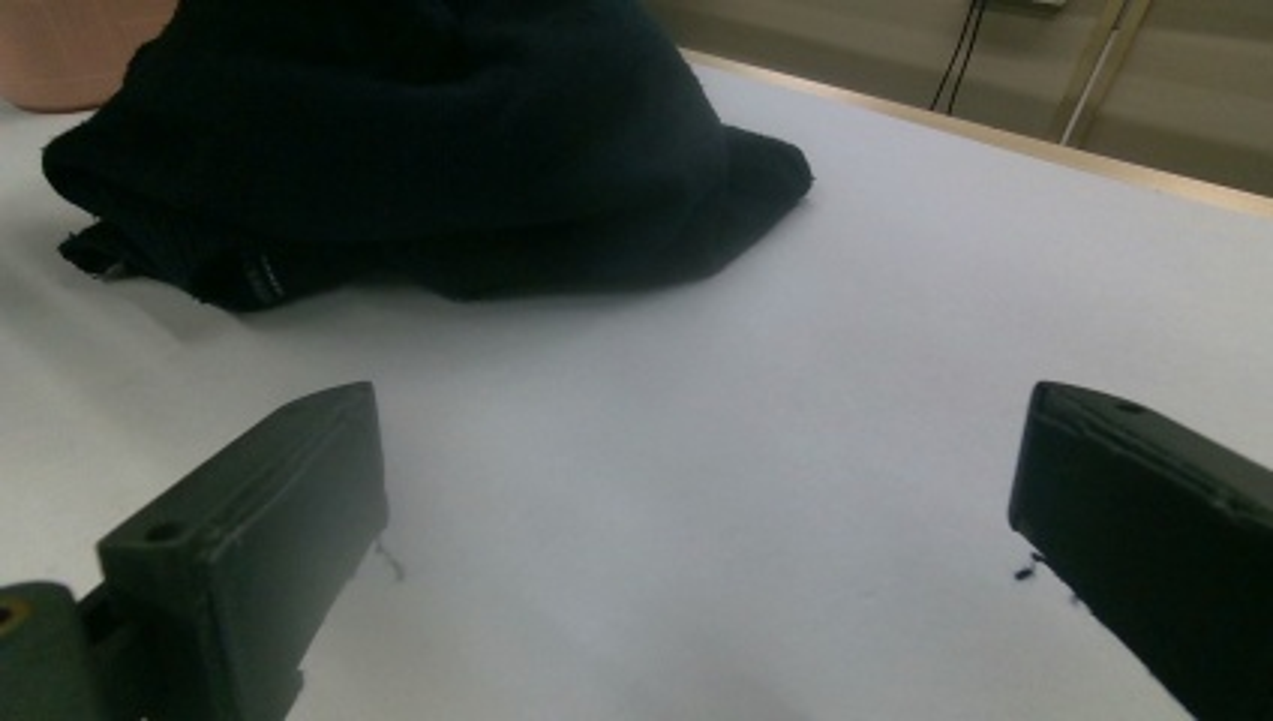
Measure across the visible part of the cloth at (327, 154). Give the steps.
Actual size ~ 29.2 cm
Opposite edges: (43, 154), (803, 154)
Apparent size = 803 - 43 = 760 px
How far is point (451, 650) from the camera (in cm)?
13.8
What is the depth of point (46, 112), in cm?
35.0
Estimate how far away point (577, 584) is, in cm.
15.1
